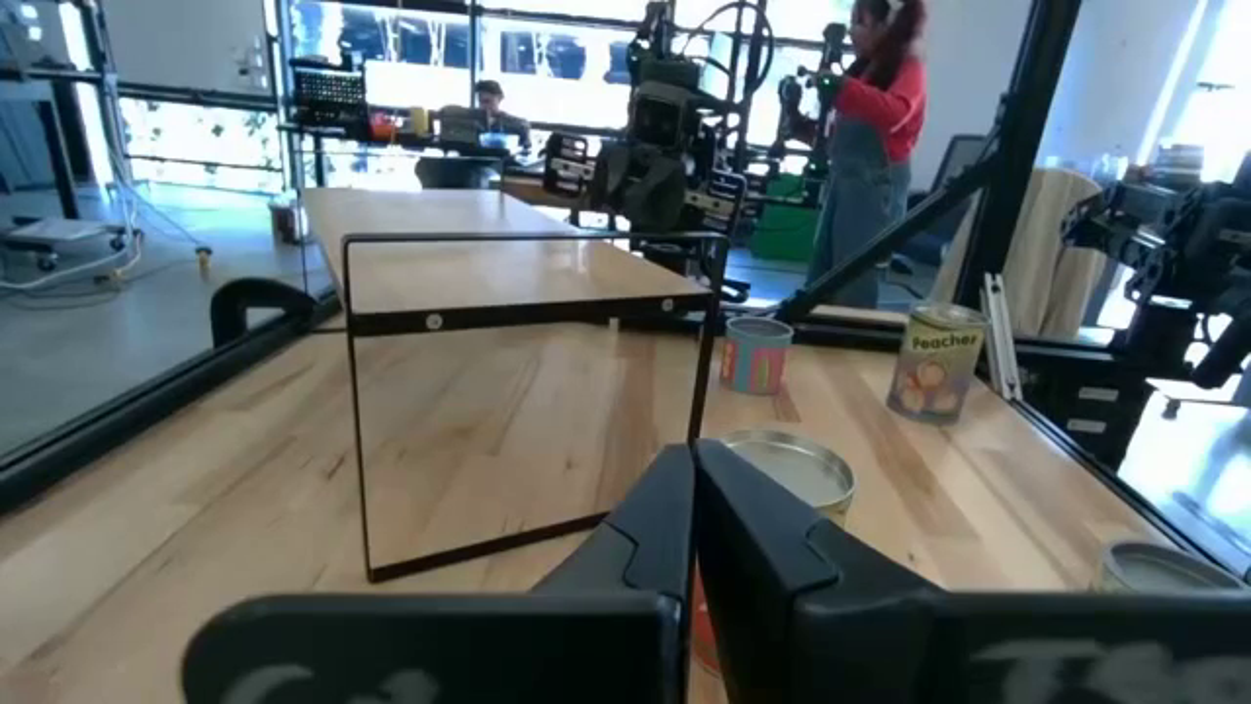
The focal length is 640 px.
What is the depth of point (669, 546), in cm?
6.8
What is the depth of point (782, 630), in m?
0.063
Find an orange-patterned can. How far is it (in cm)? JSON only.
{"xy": [945, 335], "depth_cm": 55.6}
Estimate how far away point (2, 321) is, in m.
2.563
